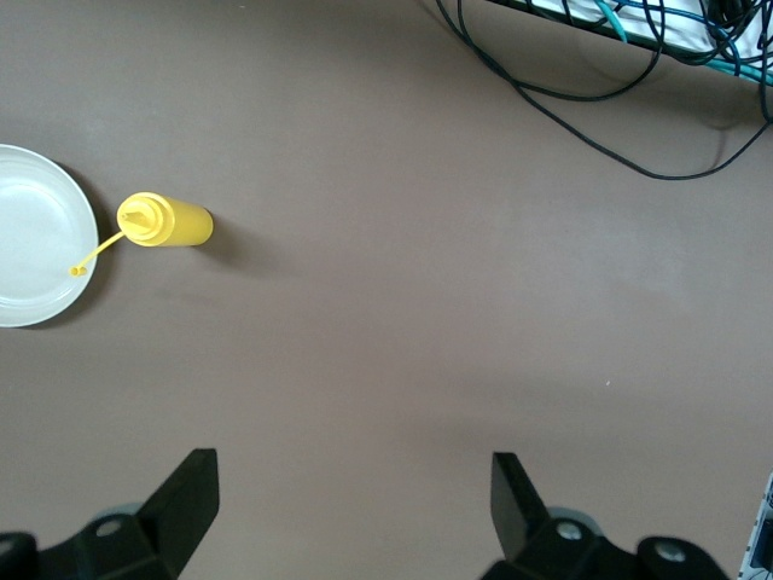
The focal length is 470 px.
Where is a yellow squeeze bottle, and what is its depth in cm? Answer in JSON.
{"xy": [167, 220], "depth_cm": 41.8}
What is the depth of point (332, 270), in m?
0.564
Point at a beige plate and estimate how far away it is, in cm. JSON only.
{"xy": [30, 236], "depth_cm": 52.5}
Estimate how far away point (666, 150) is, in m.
0.589
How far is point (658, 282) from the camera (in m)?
0.605
